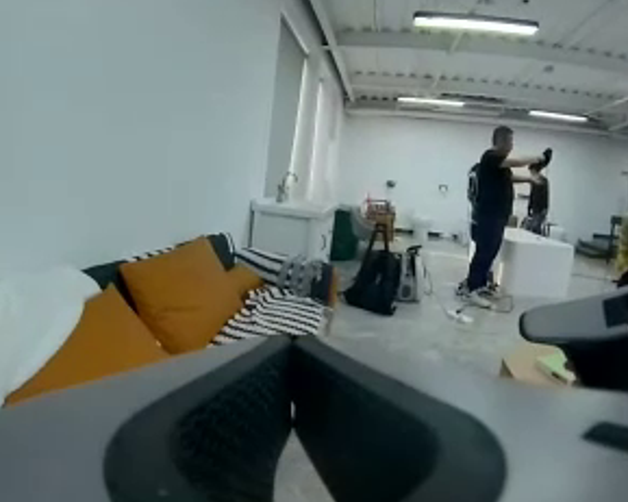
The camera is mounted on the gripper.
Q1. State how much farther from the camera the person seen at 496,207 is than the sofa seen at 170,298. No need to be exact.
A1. 174cm

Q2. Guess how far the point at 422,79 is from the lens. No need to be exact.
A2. 416cm

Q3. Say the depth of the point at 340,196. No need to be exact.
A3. 485cm

